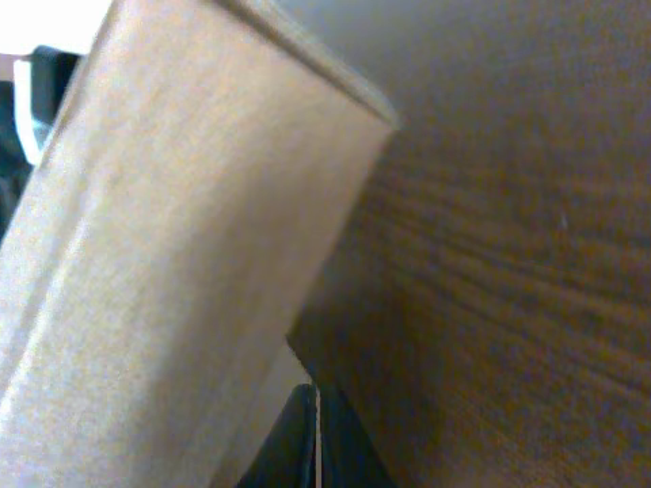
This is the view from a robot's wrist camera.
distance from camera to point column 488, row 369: 10 cm
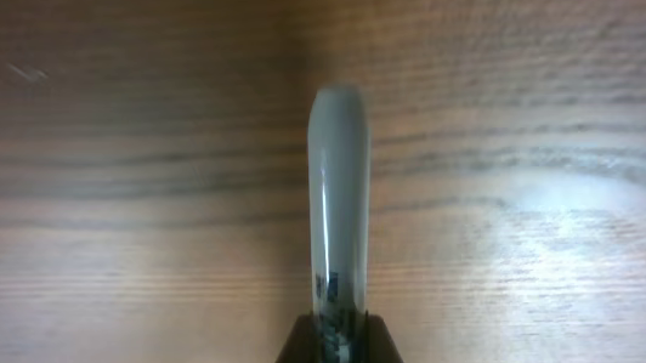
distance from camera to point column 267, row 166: 10 cm
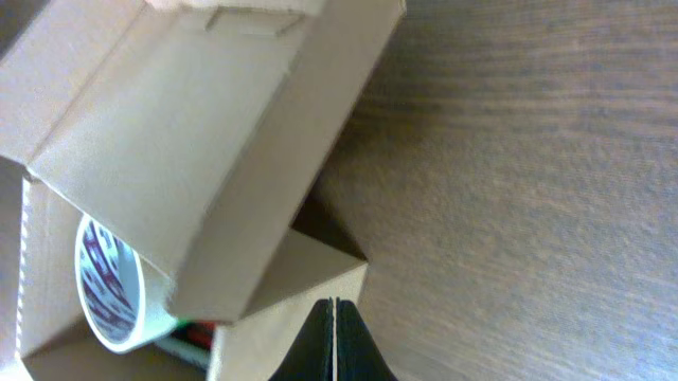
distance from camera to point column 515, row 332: 15 cm
